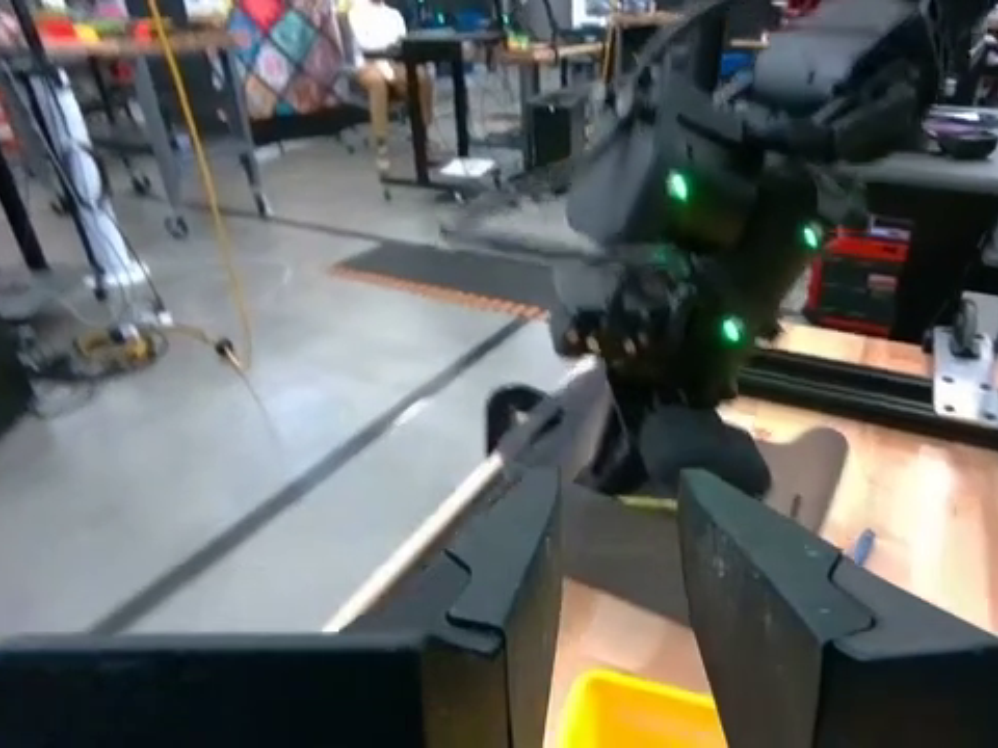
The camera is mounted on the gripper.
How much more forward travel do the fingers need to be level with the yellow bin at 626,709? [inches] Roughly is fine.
6
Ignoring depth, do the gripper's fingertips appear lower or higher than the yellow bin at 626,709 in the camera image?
higher
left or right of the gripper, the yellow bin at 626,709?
right
